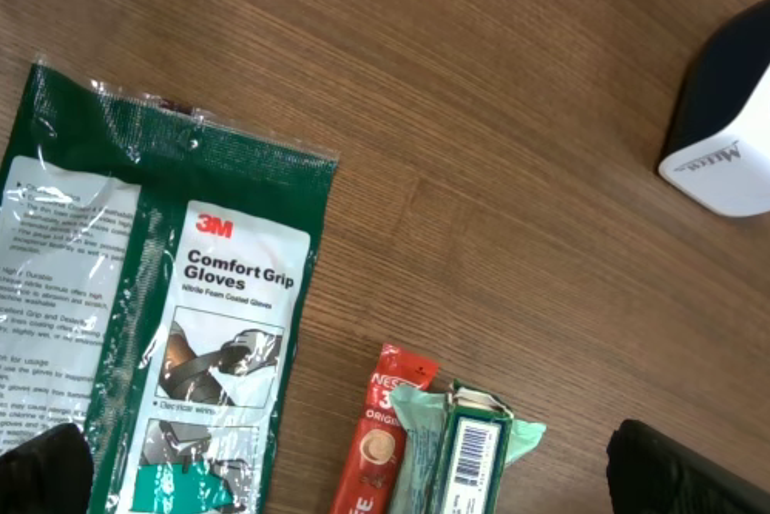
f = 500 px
In the gripper's forward direction, the gap from the tips to the scanner near (763, 111) measures 22.6 cm.
Along the gripper's pointing direction, the coffee stick near (374, 468) lies ahead of the fingertips by 11.2 cm.
The lateral shift required before the jaws line up with the green box near (460, 474) is 4.5 cm to the right.
The lateral move that lines the hand up with the scanner near (763, 111) is 23.5 cm to the right.
Along the gripper's pointing direction, the green box near (460, 474) lies ahead of the fingertips by 7.6 cm.
